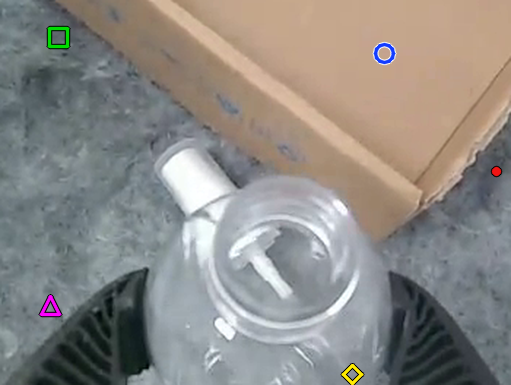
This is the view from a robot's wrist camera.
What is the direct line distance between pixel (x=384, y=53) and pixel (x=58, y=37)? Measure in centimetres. 11.5 cm
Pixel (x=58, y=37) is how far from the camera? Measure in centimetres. 23.3 cm
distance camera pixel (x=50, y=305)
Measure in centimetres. 20.5 cm
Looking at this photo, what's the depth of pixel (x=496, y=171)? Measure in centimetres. 22.7 cm
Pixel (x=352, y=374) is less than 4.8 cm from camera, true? no
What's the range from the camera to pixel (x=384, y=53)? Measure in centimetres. 23.6 cm
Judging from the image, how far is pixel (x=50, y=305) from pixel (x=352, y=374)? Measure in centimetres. 12.0 cm
